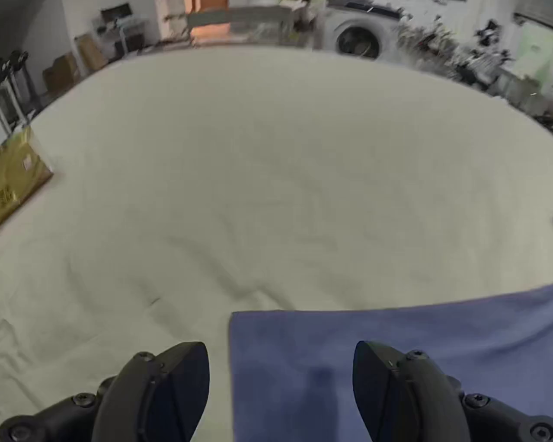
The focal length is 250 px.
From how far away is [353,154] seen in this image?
262mm

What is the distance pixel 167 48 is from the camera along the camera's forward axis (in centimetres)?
404.6

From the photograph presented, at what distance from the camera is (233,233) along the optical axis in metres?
0.184

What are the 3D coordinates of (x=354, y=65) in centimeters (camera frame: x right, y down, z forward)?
(21.7, -44.3, 58.2)

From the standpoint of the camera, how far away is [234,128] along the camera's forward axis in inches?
11.43

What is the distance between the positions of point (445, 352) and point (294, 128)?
0.923 ft

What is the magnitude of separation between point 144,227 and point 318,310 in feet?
0.491

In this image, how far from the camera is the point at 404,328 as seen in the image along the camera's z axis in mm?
138

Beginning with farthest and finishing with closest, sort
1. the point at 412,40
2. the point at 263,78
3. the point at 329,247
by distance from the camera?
the point at 412,40, the point at 263,78, the point at 329,247

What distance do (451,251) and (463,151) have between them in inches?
9.10

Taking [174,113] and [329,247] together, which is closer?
[329,247]

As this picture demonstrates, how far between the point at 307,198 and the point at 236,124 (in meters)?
0.157

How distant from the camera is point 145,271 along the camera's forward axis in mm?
158

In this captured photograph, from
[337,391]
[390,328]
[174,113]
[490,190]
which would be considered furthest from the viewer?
[174,113]

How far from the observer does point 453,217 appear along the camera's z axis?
20.7 cm

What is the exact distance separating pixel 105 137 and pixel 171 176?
175mm

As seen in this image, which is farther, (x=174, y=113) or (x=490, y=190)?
(x=174, y=113)

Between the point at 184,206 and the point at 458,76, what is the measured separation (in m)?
5.447

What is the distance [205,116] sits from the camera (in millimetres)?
314

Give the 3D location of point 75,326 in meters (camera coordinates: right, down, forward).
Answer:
(-0.144, 0.072, 0.125)

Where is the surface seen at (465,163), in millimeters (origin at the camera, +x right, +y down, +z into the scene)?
(273, -89, 280)

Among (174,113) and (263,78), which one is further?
(263,78)

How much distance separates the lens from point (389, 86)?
1.554 feet
